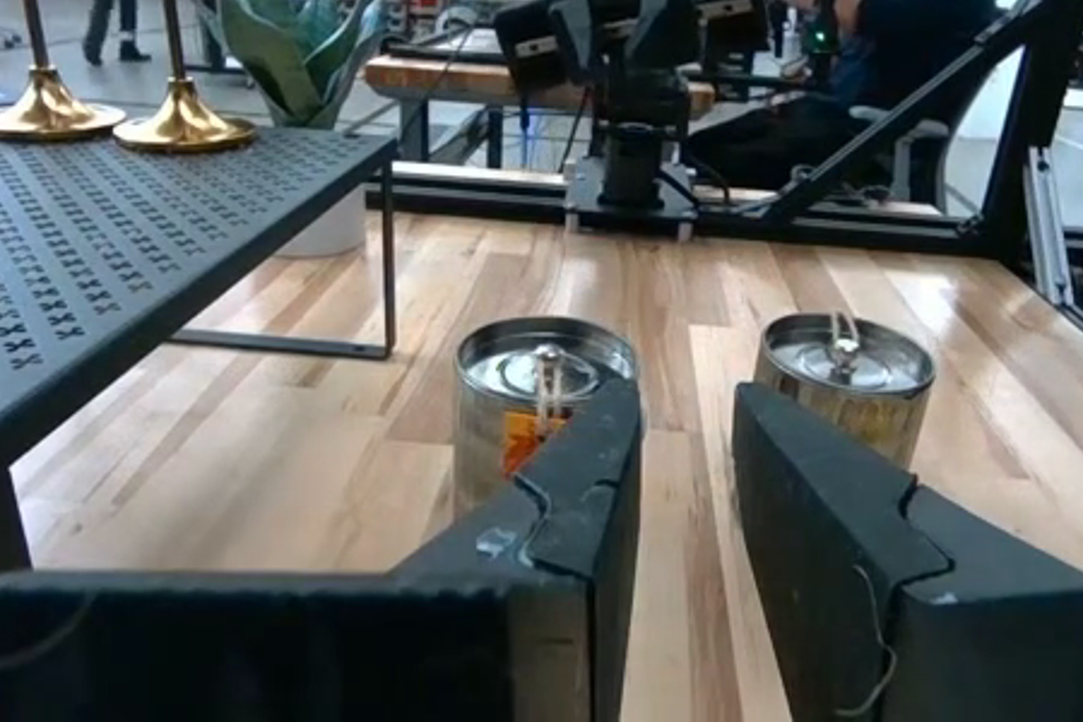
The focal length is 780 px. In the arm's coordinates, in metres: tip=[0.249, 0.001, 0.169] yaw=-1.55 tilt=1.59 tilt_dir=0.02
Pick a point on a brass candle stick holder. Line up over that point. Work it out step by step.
Brass candle stick holder: pixel (186, 128)
Going straight down, the gripper lands: below the picture
Gap right in the picture ≈ -0.245 m
Gap up in the picture ≈ 0.328 m
Picture right, in the arm's axes = (cos(yaw), sin(yaw)) = (cos(-1.55), sin(-1.55)) = (0.021, -1.000)
Picture up, in the arm's axes = (-sin(yaw), cos(yaw)) = (1.000, 0.021)
Move = gap right × picture right + gap up × picture up = -0.245 × (0.021, -1.000) + 0.328 × (1.000, 0.021) = (0.323, 0.252) m
Goal = tip + move = (0.249, 0.001) + (0.323, 0.252) = (0.572, 0.253) m
Distance to move = √(0.323² + 0.252²) = 0.410 m
Lined up before the move (within 0.02 m)? 0.410 ≥ 0.02, so no
